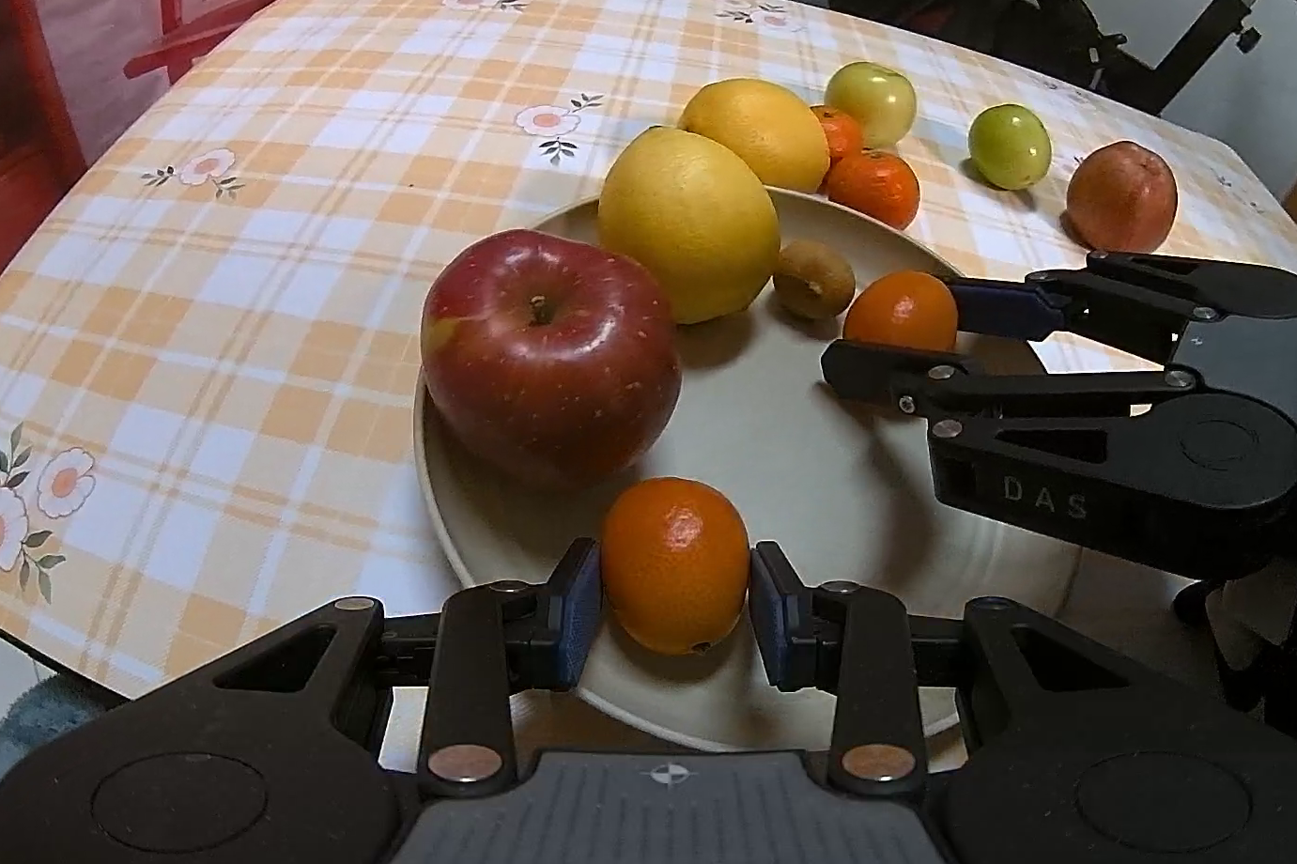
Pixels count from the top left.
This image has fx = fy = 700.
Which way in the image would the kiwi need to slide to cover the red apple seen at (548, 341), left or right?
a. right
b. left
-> b
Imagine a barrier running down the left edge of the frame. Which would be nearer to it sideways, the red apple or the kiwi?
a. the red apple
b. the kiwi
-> a
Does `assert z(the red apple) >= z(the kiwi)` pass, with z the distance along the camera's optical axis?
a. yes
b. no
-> b
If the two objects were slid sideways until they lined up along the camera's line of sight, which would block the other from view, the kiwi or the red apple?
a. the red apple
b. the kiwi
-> a
